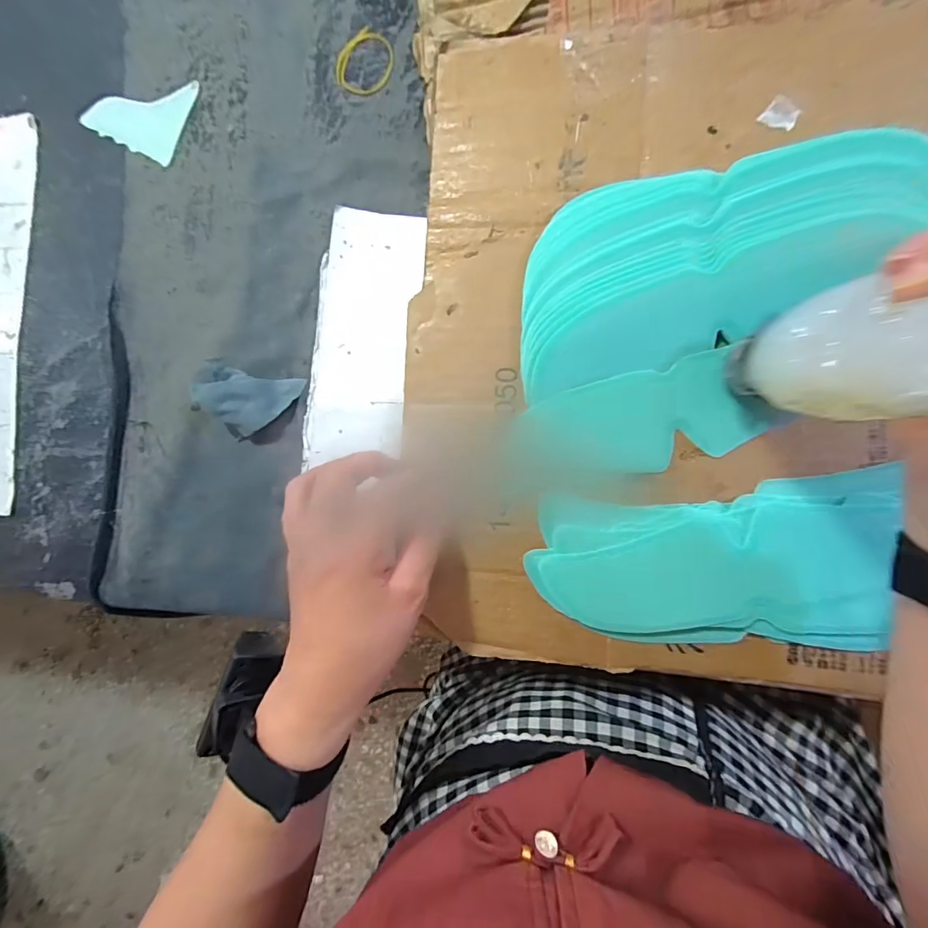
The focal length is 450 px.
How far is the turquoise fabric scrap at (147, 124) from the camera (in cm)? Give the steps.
Edges: (79, 120), (187, 120)
Real span ≈ 8.7 cm
Span in the image = 187 - 79 = 108 px
Distance = focal length × real span / span in the image = 450 × 8.7 / 108 = 36.2 cm
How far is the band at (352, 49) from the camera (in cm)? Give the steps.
Edges: (364, 27), (364, 97)
Real span ≈ 5.1 cm
Span in the image = 97 - 27 = 70 px
Distance = focal length × real span / span in the image = 450 × 5.1 / 70 = 32.8 cm
